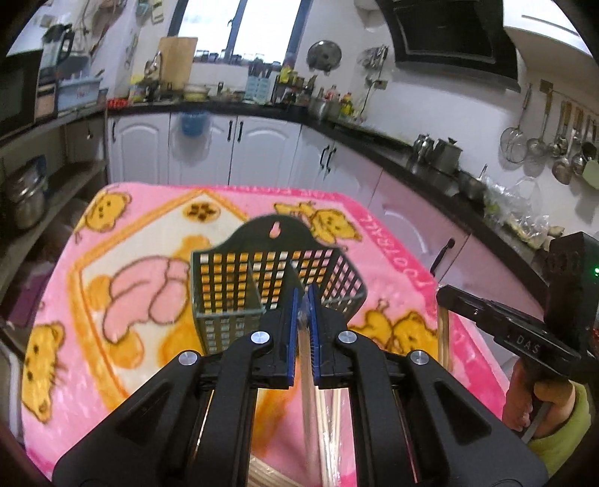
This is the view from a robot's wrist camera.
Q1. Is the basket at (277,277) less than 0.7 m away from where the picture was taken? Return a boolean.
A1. True

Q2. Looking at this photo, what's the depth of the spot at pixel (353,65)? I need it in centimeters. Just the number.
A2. 157.5

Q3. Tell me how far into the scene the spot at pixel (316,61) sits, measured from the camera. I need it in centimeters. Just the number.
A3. 151.0

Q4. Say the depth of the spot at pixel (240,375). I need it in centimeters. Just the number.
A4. 6.0

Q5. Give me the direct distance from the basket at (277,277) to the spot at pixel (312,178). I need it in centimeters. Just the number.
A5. 103.8

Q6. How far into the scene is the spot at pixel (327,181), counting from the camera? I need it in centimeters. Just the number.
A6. 108.9

